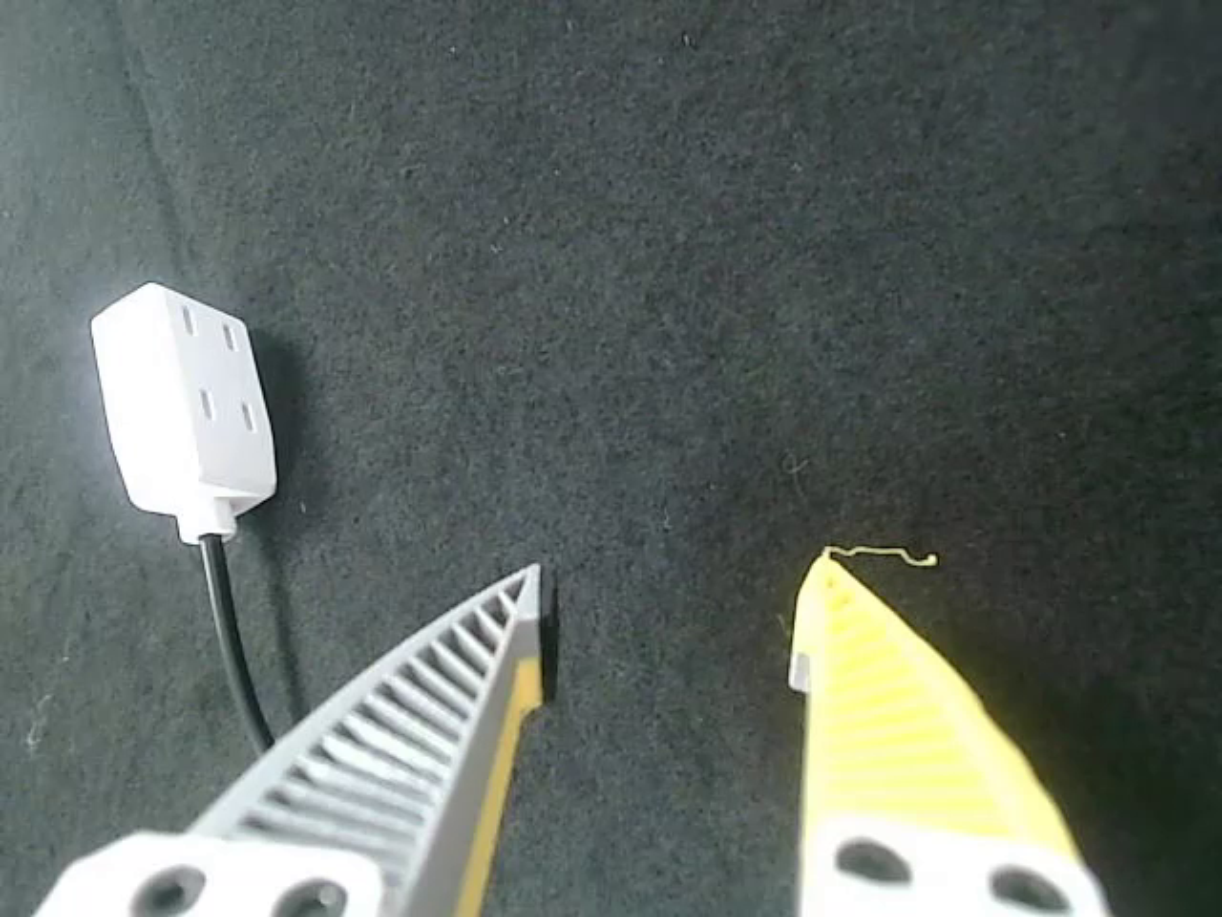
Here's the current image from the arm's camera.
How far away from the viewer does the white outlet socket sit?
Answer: 18.9 cm
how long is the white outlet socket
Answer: 5.7 cm
